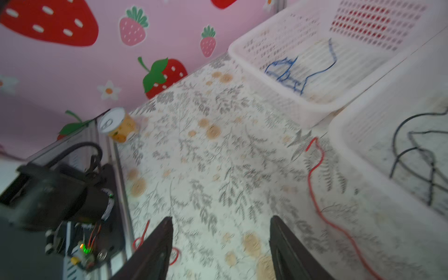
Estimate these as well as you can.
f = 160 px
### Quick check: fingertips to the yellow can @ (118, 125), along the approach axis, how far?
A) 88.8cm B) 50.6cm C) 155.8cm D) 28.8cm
D)

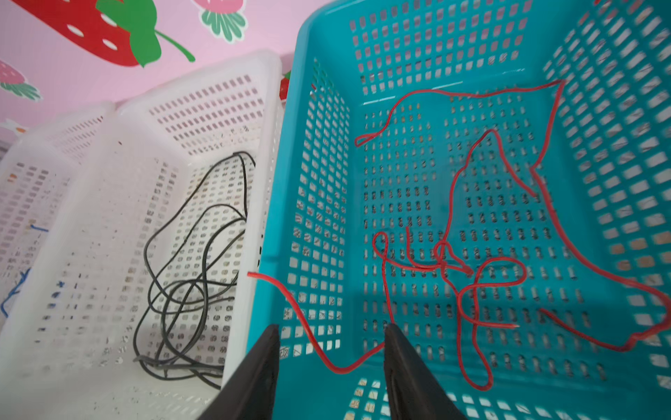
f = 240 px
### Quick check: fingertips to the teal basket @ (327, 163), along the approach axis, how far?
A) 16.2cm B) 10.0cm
A)

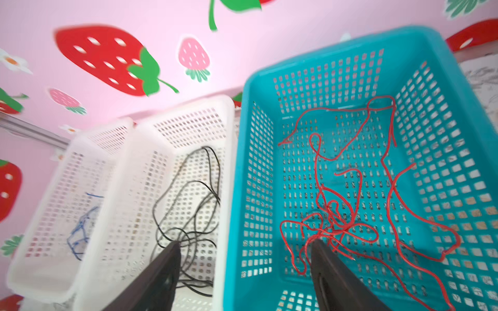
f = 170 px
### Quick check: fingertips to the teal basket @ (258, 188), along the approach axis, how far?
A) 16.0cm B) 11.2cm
A)

